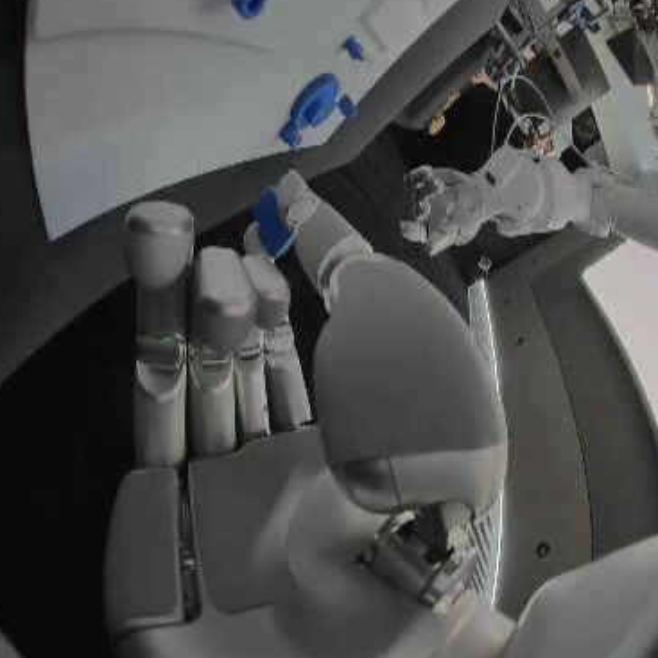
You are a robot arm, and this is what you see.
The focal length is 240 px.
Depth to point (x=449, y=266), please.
Its depth is about 2373 millimetres.
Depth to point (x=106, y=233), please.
Its depth is about 135 millimetres.
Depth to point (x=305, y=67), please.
Its depth is about 150 millimetres.
